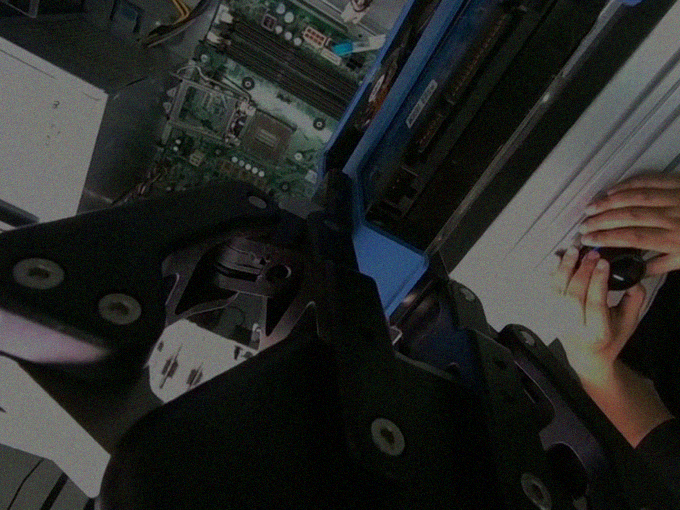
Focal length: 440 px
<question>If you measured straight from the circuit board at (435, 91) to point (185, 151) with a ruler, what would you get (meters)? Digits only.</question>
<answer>0.368</answer>
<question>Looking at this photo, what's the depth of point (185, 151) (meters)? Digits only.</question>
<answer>0.443</answer>
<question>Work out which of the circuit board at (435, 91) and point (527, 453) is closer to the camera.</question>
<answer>point (527, 453)</answer>
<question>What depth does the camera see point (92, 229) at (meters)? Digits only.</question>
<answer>0.078</answer>
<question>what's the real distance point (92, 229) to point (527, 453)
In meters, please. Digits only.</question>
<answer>0.086</answer>
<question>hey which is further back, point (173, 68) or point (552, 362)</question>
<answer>point (173, 68)</answer>
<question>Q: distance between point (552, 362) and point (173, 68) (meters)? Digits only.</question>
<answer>0.385</answer>
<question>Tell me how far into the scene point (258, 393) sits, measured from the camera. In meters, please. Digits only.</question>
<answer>0.070</answer>
